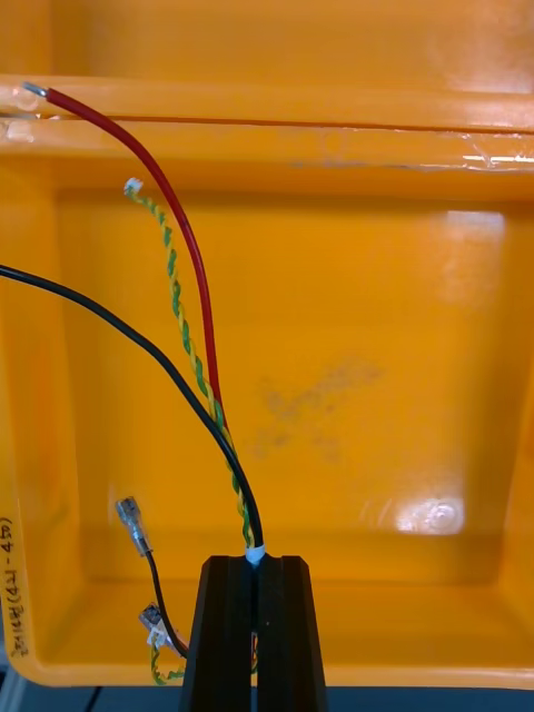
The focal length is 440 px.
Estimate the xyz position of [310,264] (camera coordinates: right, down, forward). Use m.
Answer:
(0.033, -0.056, 0.269)

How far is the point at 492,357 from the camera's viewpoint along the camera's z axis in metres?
0.286

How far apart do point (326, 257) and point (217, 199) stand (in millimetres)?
74

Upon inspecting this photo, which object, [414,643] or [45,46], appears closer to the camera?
[45,46]

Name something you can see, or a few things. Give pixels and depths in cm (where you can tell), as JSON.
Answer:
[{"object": "black cable", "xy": [121, 325]}, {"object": "yellow bin", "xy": [356, 334], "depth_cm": 28.0}]

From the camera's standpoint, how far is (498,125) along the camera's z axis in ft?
0.634

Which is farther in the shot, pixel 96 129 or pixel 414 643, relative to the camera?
pixel 414 643

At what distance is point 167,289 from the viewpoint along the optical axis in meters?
0.270

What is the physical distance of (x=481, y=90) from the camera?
249mm

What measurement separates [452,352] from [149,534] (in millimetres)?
241

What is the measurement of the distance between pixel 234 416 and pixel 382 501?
0.121 metres

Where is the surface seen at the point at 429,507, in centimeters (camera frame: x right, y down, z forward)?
(12.2, 10.8, 31.0)

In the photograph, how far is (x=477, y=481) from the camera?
306 mm

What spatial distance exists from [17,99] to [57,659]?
0.977 ft

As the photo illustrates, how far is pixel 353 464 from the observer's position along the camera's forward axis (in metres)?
0.300

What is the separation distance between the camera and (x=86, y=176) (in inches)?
9.03

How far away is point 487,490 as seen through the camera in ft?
1.010

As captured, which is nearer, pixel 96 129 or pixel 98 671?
pixel 96 129
